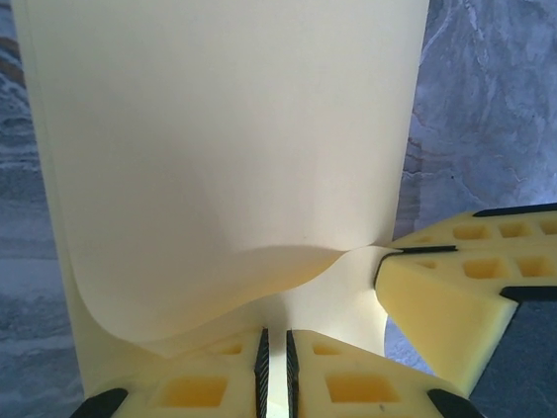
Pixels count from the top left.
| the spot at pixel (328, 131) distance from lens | 9.7 centimeters |
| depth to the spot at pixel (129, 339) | 7.9 centimeters |
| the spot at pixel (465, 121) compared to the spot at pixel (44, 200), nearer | The spot at pixel (44, 200) |
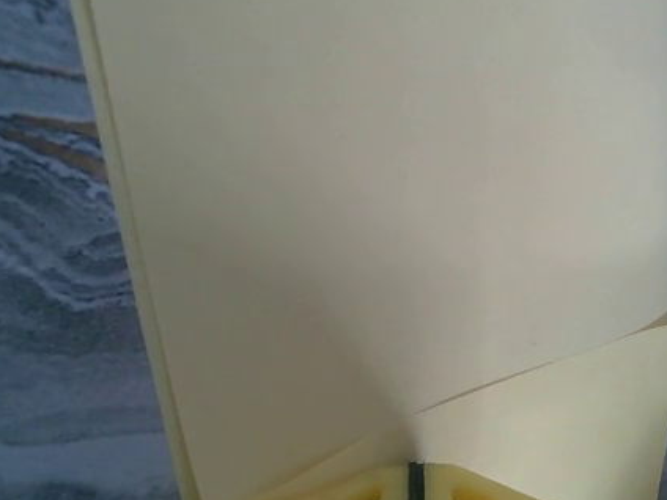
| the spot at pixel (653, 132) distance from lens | 10.3 centimeters |
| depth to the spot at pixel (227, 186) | 7.0 centimeters |
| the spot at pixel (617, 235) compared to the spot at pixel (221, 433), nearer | The spot at pixel (221, 433) |
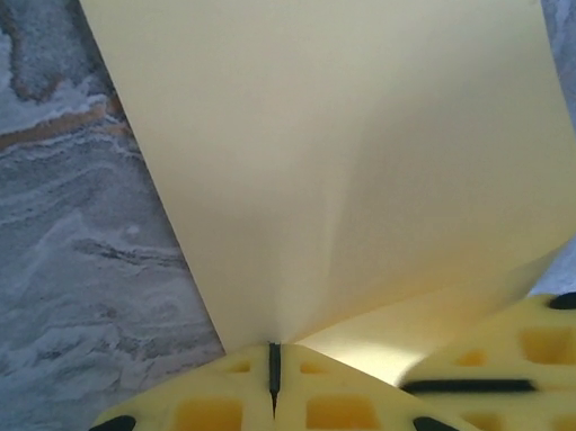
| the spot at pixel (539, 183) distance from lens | 12.8 centimeters |
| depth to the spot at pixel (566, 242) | 14.9 centimeters |
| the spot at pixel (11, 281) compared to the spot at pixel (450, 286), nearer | The spot at pixel (11, 281) |
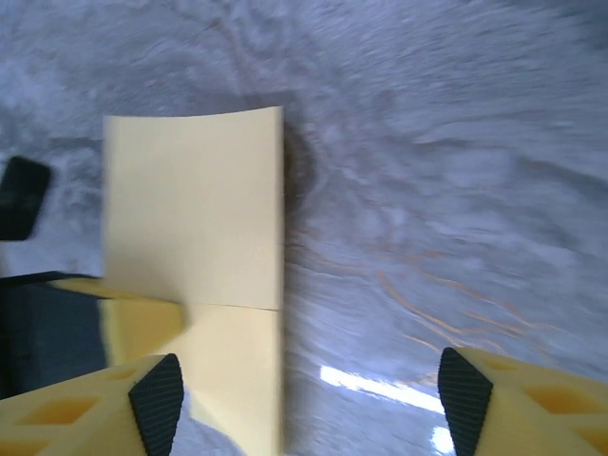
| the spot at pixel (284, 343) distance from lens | 20.2 centimeters |
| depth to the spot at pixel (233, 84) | 21.7 centimeters |
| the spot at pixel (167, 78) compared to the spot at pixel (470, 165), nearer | The spot at pixel (470, 165) |
